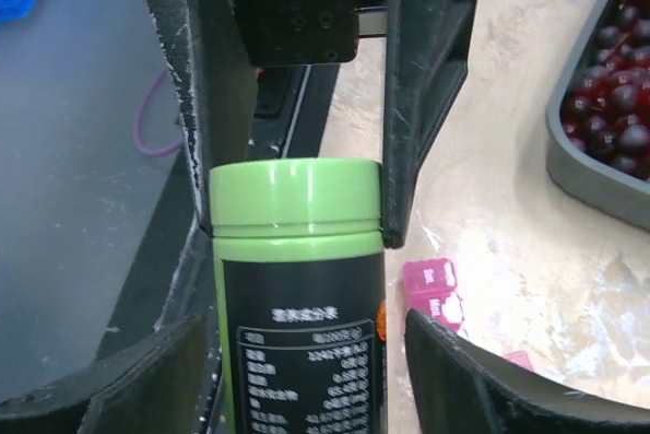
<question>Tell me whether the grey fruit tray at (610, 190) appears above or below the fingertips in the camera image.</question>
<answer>Above.</answer>
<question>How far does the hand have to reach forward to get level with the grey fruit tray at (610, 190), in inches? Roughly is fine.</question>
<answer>7 inches.</answer>
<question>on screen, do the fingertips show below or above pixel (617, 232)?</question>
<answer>Below.</answer>
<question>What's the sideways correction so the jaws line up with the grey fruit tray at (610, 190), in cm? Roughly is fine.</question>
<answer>23 centimeters to the right.</answer>
